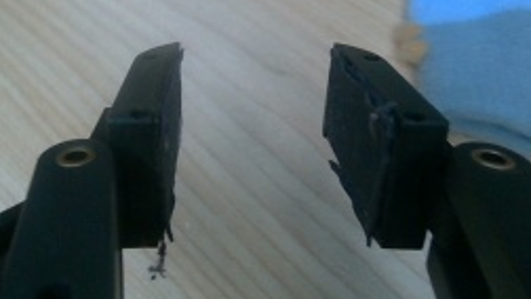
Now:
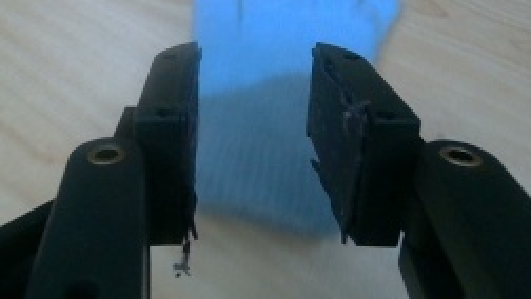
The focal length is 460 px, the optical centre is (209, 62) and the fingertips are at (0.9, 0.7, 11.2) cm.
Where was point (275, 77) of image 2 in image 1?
[506, 13]
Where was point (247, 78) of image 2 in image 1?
[476, 13]
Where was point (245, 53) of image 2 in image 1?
out of view
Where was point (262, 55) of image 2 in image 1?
out of view
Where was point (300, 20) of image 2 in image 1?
out of view
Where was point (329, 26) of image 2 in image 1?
out of view
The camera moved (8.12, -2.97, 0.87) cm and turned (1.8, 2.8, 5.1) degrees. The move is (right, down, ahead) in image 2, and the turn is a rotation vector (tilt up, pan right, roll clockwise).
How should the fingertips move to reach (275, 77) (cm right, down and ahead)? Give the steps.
Same point in image 1: (506, 13)
Lens distortion: small
Corrected for the turn = (506, 13) rotated by (-1.8, -2.8, -5.1) degrees = (469, 4)
Parallax in x = 469 - 275 = 194 px
Pixels from centre = 469 - 209 = 260 px
Depth = (focal length · move right - pixels from centre · move ahead) / parallax = (460 · 8.12 - 260 · 0.87) / 194 = (3735.2 - 226.2) / 194 = 3509 / 194 = 18.1 cm
Right of the camera = (x - centre x) · depth / focal length = (275 - 209) · 18.1 / 460 = 2.6 cm
Down from the camera = (y - centre y) · depth / focal length = (77 - 62) · 18.1 / 460 = 0.6 cm
From the fingertips = (right, down, depth) - fingertips = (2.6, 0.6, 18.1) - (0.9, 0.7, 11.2) = (1.7, -0.1, 6.9) cm
Between the fingers? no
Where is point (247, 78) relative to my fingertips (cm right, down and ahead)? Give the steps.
Same point in image 1: (476, 13)
Lens distortion: small
Corrected for the turn = (476, 13) rotated by (-1.8, -2.8, -5.1) degrees = (441, 7)
Parallax in x = 441 - 247 = 194 px
Pixels from centre = 441 - 209 = 232 px
Depth = (focal length · move right - pixels from centre · move ahead) / parallax = (460 · 8.12 - 232 · 0.87) / 194 = (3735.2 - 201.84) / 194 = 3533.36 / 194 = 18.2 cm
Right of the camera = (x - centre x) · depth / focal length = (247 - 209) · 18.2 / 460 = 1.5 cm
Down from the camera = (y - centre y) · depth / focal length = (78 - 62) · 18.2 / 460 = 0.6 cm
From the fingertips = (right, down, depth) - fingertips = (1.5, 0.6, 18.2) - (0.9, 0.7, 11.2) = (0.6, -0.1, 7.0) cm
Between the fingers? no
